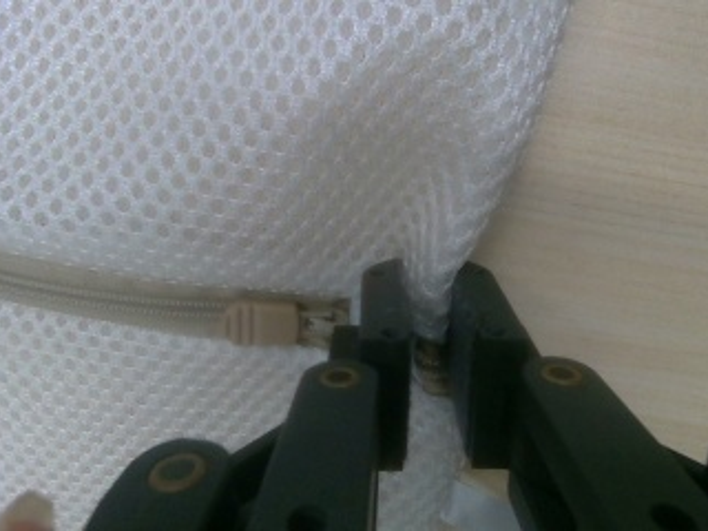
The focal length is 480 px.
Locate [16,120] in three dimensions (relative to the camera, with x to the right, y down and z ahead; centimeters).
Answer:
(-6.2, -2.7, 9.2)

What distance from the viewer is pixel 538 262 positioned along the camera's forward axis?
0.11m

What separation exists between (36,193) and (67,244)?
0.036 ft

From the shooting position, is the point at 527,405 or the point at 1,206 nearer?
the point at 527,405

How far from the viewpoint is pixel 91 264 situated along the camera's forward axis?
0.10 meters

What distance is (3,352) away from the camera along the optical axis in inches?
4.15

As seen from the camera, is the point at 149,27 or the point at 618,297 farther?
the point at 618,297

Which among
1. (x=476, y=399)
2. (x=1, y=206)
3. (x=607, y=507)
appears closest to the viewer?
(x=607, y=507)

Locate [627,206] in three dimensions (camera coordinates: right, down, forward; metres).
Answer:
(0.063, -0.013, 0.107)

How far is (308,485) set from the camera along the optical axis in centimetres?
5.1

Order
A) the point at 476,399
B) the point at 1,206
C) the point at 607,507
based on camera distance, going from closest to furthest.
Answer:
the point at 607,507
the point at 476,399
the point at 1,206

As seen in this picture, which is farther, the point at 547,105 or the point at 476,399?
the point at 547,105

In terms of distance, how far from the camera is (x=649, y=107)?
101mm

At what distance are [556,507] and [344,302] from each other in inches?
2.05

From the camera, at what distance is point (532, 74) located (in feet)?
0.27

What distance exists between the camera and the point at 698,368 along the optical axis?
0.12 metres

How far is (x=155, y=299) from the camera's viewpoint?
3.90 inches

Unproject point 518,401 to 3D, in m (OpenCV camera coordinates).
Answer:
(0.024, 0.020, 0.068)

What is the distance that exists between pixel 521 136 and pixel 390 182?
2.5cm

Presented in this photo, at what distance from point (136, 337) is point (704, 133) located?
0.425 ft

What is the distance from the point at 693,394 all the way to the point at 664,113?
7.0 centimetres

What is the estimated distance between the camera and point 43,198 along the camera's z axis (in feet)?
0.31

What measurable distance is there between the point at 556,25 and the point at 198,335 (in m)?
0.09
